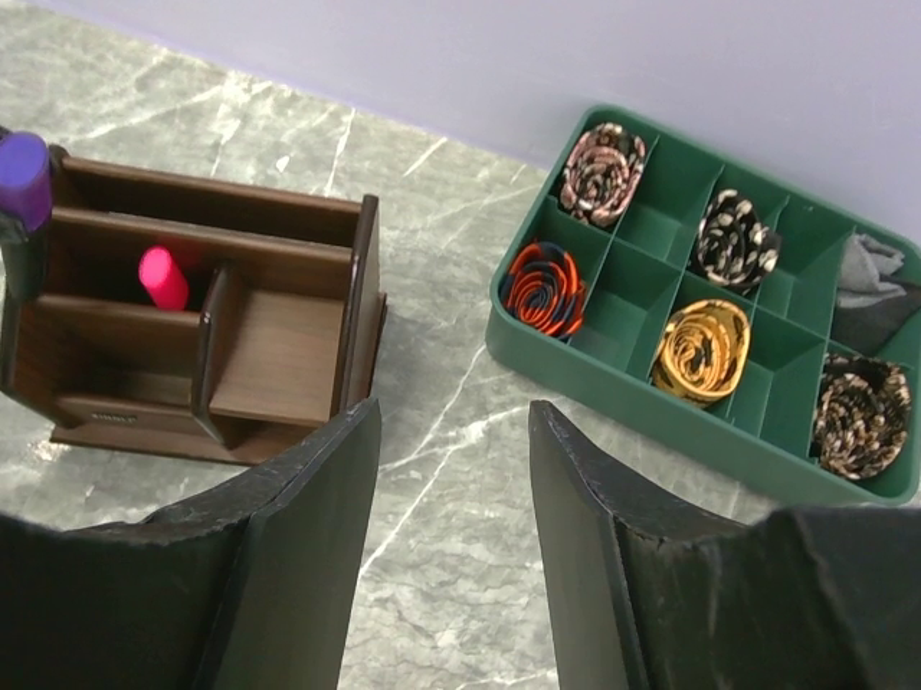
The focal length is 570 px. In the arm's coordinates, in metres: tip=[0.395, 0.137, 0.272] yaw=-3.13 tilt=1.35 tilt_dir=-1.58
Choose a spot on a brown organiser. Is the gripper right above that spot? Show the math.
Brown organiser: at (225, 380)
Going straight down, the gripper lands at: (417, 545)
Gap right in the picture ~ -0.116 m
Gap up in the picture ~ 0.074 m
Picture right, in the arm's axes = (cos(yaw), sin(yaw)) = (cos(-3.13), sin(-3.13)) = (-1.000, -0.012)
Picture up, in the arm's axes = (-sin(yaw), cos(yaw)) = (0.012, -1.000)
Move = gap right * picture right + gap up * picture up = -0.116 * (-1.000, -0.012) + 0.074 * (0.012, -1.000) = (0.117, -0.073) m
Goal = tip + move = (0.395, 0.137) + (0.117, -0.073) = (0.512, 0.064) m
Length of the move = sqrt(0.117**2 + (-0.073)**2) = 0.138 m
Lined up (within 0.02 m)? 0.138 >= 0.02, so no
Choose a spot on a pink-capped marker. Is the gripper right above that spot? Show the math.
Pink-capped marker: at (161, 276)
Going straight down, the gripper lands at: (417, 545)
Gap right in the picture ~ -0.149 m
Gap up in the picture ~ 0.118 m
Picture right, in the arm's axes = (cos(yaw), sin(yaw)) = (cos(-3.13), sin(-3.13)) = (-1.000, -0.012)
Picture up, in the arm's axes = (-sin(yaw), cos(yaw)) = (0.012, -1.000)
Move = gap right * picture right + gap up * picture up = -0.149 * (-1.000, -0.012) + 0.118 * (0.012, -1.000) = (0.150, -0.116) m
Goal = tip + move = (0.395, 0.137) + (0.150, -0.116) = (0.545, 0.021) m
Length of the move = sqrt(0.150**2 + (-0.116)**2) = 0.190 m
Lined up (within 0.02 m)? 0.190 >= 0.02, so no
